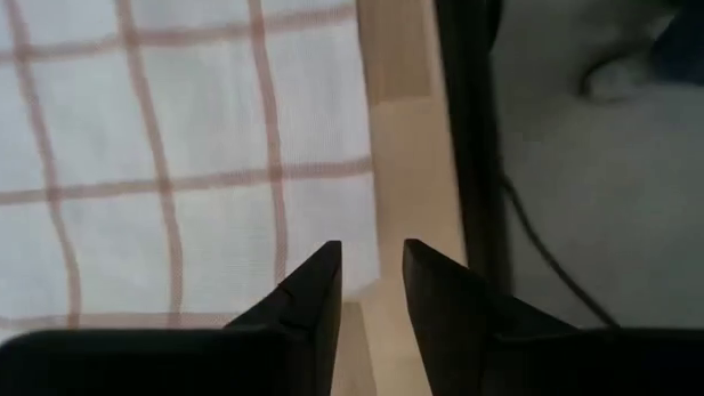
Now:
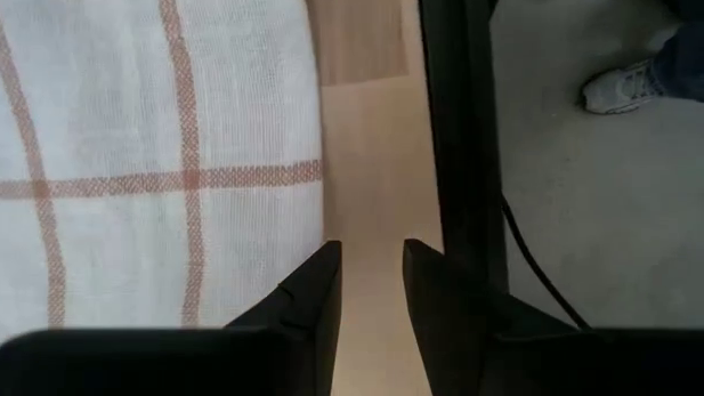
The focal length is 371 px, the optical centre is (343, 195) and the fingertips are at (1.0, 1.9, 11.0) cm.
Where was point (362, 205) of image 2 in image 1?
[402, 195]
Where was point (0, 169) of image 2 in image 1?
[134, 170]
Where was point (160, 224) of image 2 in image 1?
[253, 209]
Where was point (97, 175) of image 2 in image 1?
[205, 172]
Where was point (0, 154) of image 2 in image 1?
[134, 158]
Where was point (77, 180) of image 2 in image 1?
[190, 177]
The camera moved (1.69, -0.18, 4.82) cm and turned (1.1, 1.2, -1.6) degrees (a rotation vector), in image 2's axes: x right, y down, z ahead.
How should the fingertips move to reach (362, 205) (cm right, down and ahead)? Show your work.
Same point in image 1: (402, 195)
Lens distortion: small
Corrected for the turn = (402, 195) rotated by (-1.1, -1.2, 1.6) degrees = (394, 204)
Parallax in x = 394 - 362 = 32 px
Pixels from centre = 394 - 343 = 51 px
Depth = (focal length * move right - pixels from centre * move ahead) / parallax = (371 * 1.69 - 51 * 4.82) / 32 = (626.99 - 245.82) / 32 = 381.17 / 32 = 11.9 cm
Right of the camera = (x - centre x) * depth / focal length = (362 - 343) * 11.9 / 371 = 0.6 cm
Down from the camera = (y - centre y) * depth / focal length = (205 - 195) * 11.9 / 371 = 0.3 cm
From the fingertips = (right, down, depth) - fingertips = (0.6, 0.3, 11.9) - (1.0, 1.9, 11.0) = (-0.4, -1.6, 0.9) cm
If I closed now, would that point be between the fingertips? maybe
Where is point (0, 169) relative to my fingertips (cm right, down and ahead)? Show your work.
Same point in image 1: (134, 170)
Lens distortion: small
Corrected for the turn = (134, 170) rotated by (-1.1, -1.2, 1.6) degrees = (125, 171)
Parallax in x = 125 - 0 = 125 px
Pixels from centre = 125 - 343 = -218 px
Depth = (focal length * move right - pixels from centre * move ahead) / parallax = (371 * 1.69 - (-218) * 4.82) / 125 = (626.99 - (-1050.76)) / 125 = 1677.75 / 125 = 13.4 cm
Right of the camera ~ -12.6 cm
Down from the camera ~ -1.0 cm
From the fingertips = (right, down, depth) - fingertips = (-12.6, -1.0, 13.4) - (1.0, 1.9, 11.0) = (-13.6, -2.9, 2.4) cm
If I closed now, would that point be between the fingertips? no
